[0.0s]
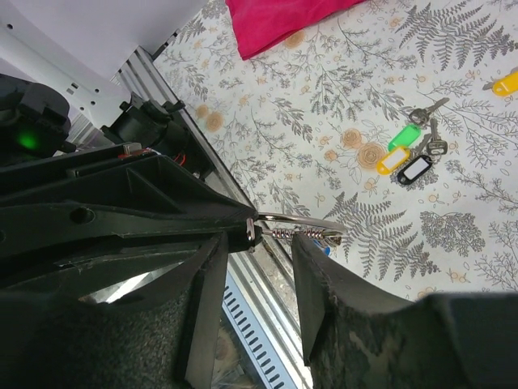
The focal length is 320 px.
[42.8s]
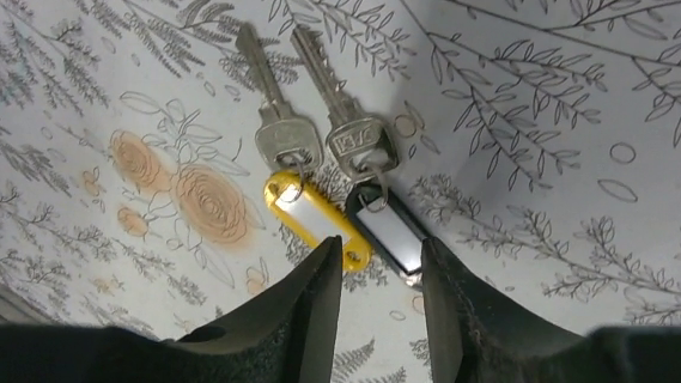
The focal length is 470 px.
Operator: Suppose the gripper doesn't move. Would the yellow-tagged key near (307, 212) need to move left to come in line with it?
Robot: nope
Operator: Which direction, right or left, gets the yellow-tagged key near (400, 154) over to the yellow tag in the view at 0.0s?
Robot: right
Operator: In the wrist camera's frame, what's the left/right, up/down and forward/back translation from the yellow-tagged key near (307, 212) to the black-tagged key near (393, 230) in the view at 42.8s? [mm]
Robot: right: 32 millimetres, down: 6 millimetres, back: 7 millimetres
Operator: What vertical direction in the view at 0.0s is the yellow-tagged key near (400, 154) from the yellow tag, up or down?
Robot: down
